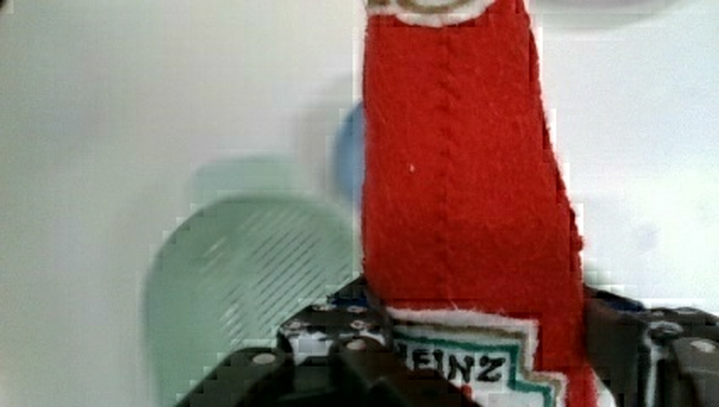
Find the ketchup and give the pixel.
(458, 170)
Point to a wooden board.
can't see any wooden board
